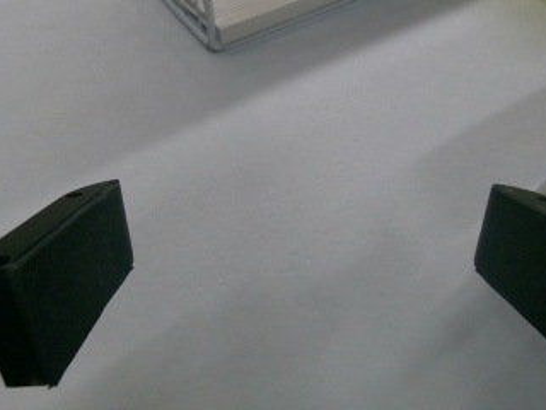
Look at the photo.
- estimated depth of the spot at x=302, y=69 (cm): 20.2
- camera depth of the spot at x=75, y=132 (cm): 18.2
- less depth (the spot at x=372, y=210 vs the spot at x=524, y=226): spot at x=524, y=226
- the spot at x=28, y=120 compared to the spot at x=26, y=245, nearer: spot at x=26, y=245
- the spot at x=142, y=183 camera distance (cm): 16.4
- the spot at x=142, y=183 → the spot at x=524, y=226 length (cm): 14.1
